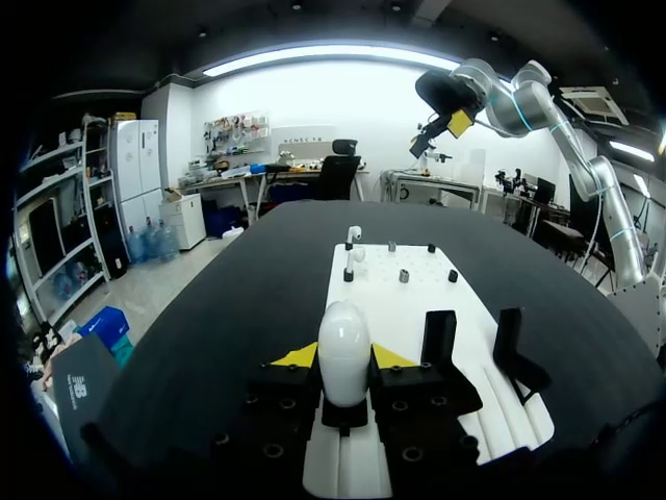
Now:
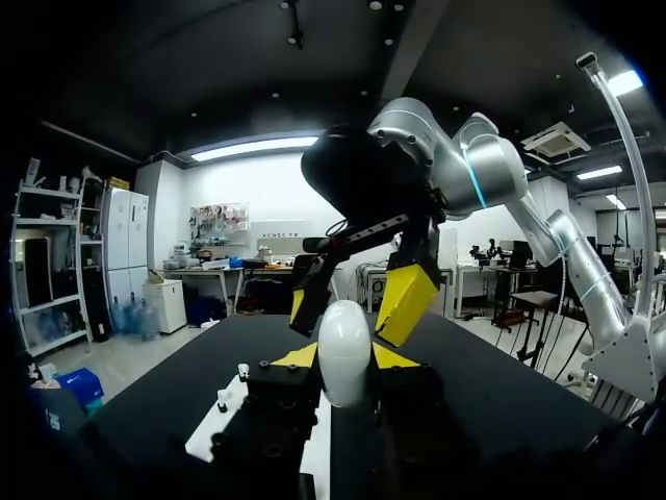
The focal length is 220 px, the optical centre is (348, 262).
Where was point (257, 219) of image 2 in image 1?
[279, 125]
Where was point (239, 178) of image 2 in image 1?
[258, 87]
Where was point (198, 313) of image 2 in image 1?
[218, 224]
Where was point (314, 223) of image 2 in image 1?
[339, 127]
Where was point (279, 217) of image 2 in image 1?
[302, 122]
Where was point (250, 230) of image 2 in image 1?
[271, 137]
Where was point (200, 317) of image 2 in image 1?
[220, 228]
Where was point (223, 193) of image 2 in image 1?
[239, 103]
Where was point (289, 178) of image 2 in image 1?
[314, 85]
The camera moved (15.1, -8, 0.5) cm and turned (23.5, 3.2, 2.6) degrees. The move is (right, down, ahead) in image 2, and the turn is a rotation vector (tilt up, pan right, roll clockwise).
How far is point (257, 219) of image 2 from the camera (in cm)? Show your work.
Match in image 1: (279, 125)
Lens distortion: too large to triangulate
Depth: about 302.8 cm
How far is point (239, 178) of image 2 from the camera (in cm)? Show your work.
Match in image 1: (258, 87)
Lens distortion: too large to triangulate
Depth: about 299.4 cm
